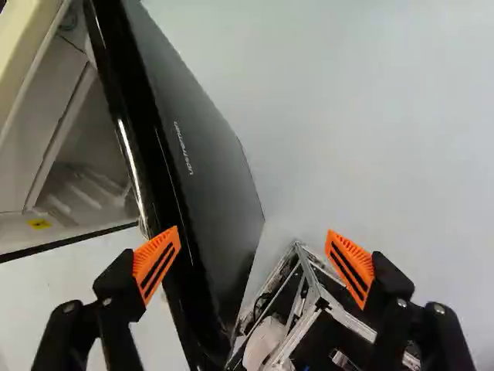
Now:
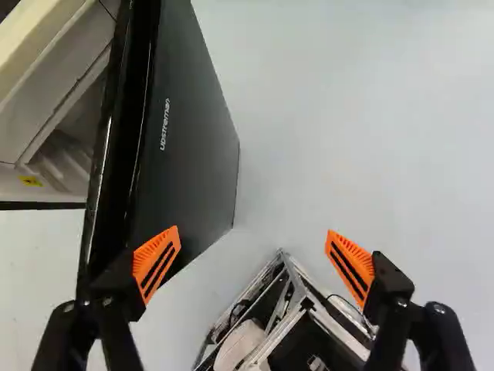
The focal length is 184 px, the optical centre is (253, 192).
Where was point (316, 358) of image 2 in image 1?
[338, 351]
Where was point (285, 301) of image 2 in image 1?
[302, 299]
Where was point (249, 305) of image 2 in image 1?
[270, 299]
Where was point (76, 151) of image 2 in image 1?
[80, 179]
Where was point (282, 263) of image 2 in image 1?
[296, 255]
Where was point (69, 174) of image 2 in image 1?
[75, 206]
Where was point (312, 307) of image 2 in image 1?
[327, 306]
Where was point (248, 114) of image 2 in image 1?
[243, 106]
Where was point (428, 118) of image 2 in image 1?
[439, 77]
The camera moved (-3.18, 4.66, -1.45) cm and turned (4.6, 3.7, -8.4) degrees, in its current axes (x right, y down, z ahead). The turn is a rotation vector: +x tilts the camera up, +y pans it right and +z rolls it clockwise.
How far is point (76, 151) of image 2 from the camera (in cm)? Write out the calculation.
Same point in image 1: (80, 179)
Lens distortion: small
Corrected for the turn = (80, 179) rotated by (-4.6, -3.7, 8.4) degrees = (61, 166)
Parallax in x = 61 − 76 = -15 px
Pixels from centre = 61 − 253 = -192 px
Depth = (focal length × move right − pixels from centre × move ahead) ÷ parallax = (184 × (-3.18) − (-192) × (-1.45)) ÷ (-15) = (-585.12 − 278.4) ÷ (-15) = -863.52 ÷ (-15) = 57.6 cm
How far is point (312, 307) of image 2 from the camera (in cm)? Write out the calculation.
Same point in image 1: (327, 306)
Lens distortion: small
Corrected for the turn = (327, 306) rotated by (-4.6, -3.7, 8.4) degrees = (298, 334)
Parallax in y = 334 − 307 = 27 px
Pixels from centre = 334 − 192 = 142 px
Depth = (focal length × move down − pixels from centre × move ahead) ÷ parallax = (184 × 4.66 − 142 × (-1.45)) ÷ 27 = (857.44 − (-205.9)) ÷ 27 = 1063.34 ÷ 27 = 39.4 cm
